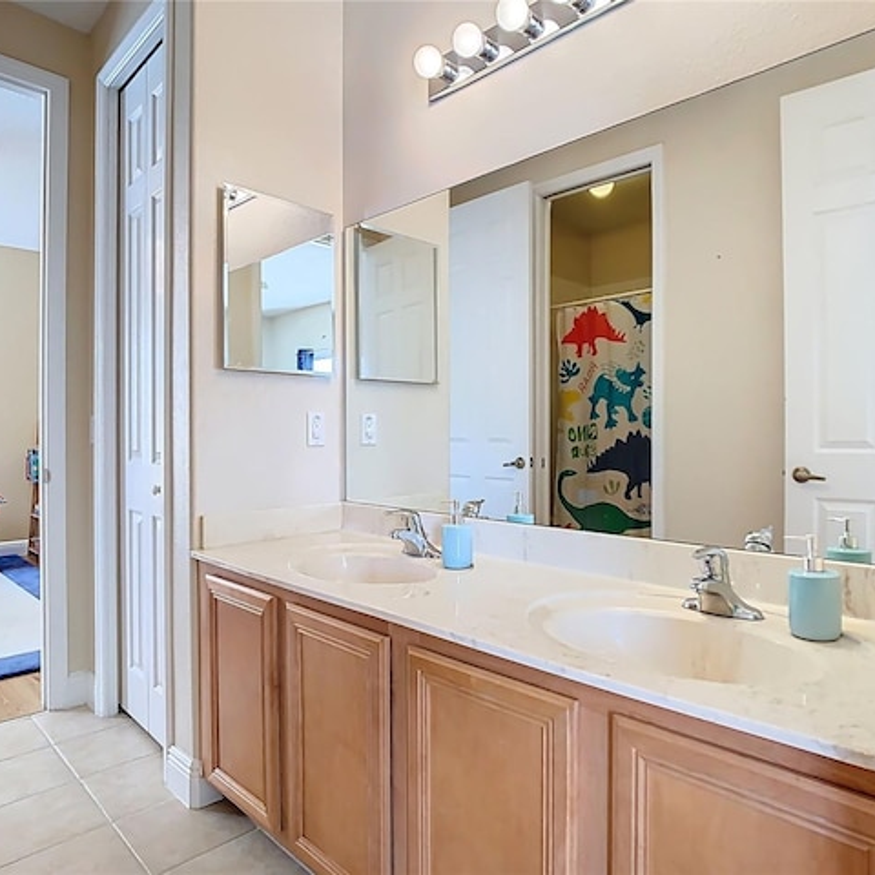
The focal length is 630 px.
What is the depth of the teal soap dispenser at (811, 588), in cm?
98.5
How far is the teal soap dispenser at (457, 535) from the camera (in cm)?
155.9
